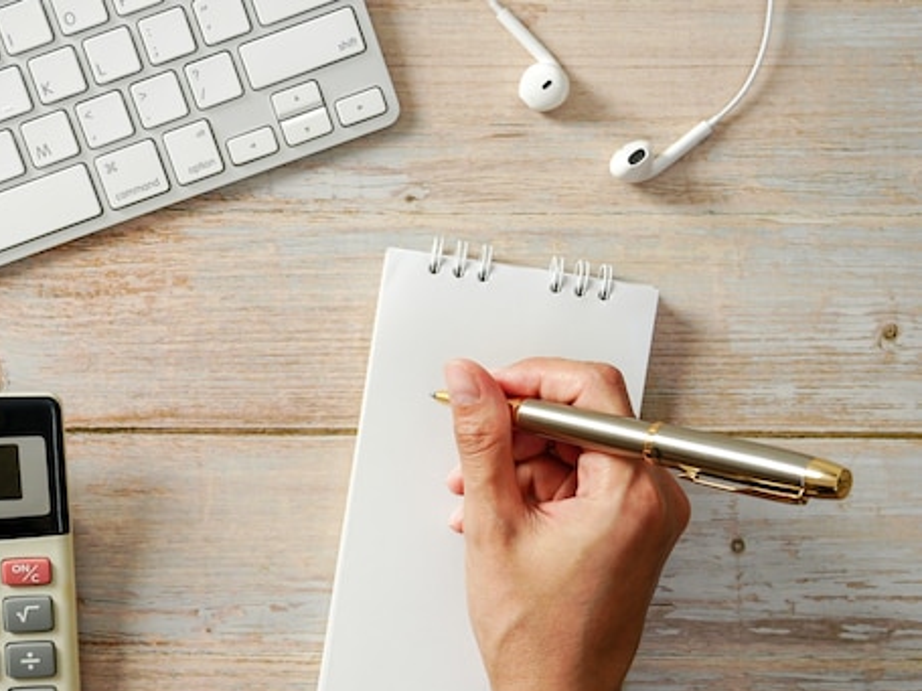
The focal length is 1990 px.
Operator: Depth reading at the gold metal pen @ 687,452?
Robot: Around 59.1cm.
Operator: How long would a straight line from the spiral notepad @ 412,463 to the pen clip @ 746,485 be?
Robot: Around 11.9cm.
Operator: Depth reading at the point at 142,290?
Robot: Around 66.7cm.
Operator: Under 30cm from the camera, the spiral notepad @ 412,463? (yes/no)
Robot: No.
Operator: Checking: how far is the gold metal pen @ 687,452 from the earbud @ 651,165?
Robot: Around 11.7cm.
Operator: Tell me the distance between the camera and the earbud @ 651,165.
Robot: Around 66.1cm.
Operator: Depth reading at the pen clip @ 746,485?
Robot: Around 59.1cm.
